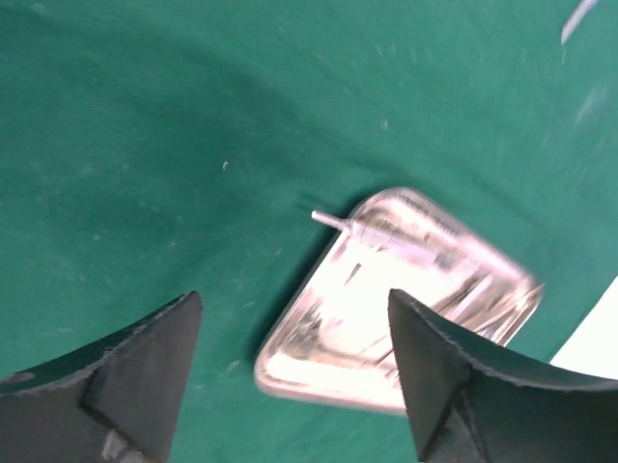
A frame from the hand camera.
depth margin point (596, 204) over point (70, 142):
0.179 m
depth margin point (391, 196) over point (157, 445):
0.126 m
depth margin point (444, 307) over point (140, 117):
0.151 m
camera range to point (373, 275):
0.257 m
